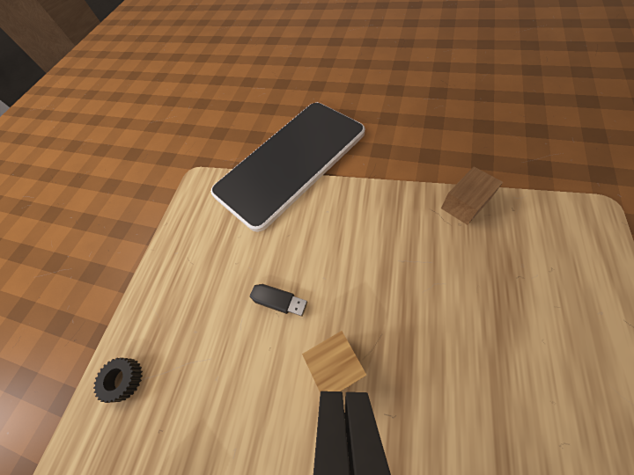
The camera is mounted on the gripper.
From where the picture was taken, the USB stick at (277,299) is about 8.6 in away.
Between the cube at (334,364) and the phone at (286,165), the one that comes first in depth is the cube.
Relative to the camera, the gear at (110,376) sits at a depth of 8.2 in.
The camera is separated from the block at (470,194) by 8.7 in.
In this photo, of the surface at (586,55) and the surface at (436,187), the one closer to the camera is the surface at (436,187).
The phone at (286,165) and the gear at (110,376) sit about 8.9 in from each other.
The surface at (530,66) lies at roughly 12.4 in from the camera.
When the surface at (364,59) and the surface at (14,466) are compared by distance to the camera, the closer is the surface at (14,466).
